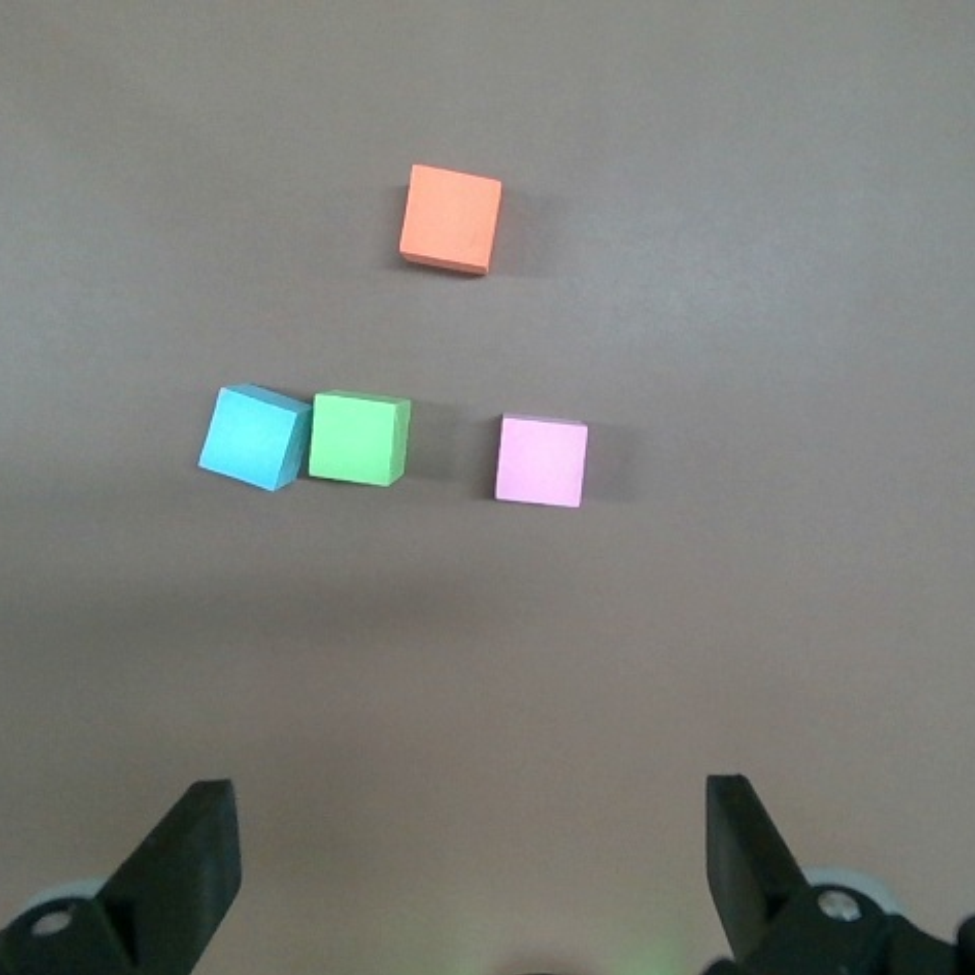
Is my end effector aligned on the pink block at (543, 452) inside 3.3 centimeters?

No.

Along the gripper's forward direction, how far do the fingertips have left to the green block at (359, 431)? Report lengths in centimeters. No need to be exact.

Around 42 centimeters.

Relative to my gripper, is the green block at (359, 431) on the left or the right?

Left.

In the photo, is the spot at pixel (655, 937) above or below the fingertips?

Below.

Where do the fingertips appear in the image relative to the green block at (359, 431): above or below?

Below.

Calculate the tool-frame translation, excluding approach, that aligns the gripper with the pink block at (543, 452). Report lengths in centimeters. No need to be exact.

Right by 3 centimeters; up by 4 centimeters.

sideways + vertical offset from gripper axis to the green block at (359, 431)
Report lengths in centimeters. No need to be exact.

Left by 10 centimeters; up by 6 centimeters.

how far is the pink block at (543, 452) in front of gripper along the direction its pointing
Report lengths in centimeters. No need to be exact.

Around 42 centimeters.

